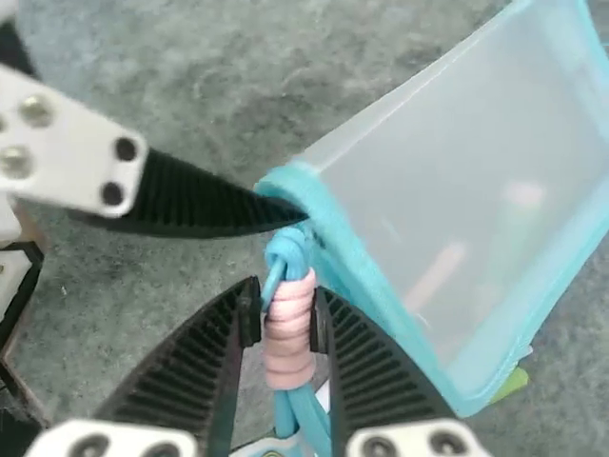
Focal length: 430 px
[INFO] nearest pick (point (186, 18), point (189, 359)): point (189, 359)
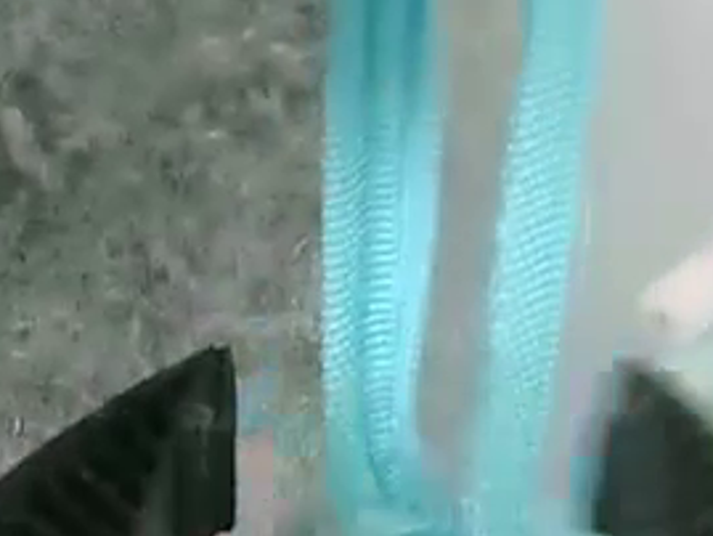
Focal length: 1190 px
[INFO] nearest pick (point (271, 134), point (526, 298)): point (526, 298)
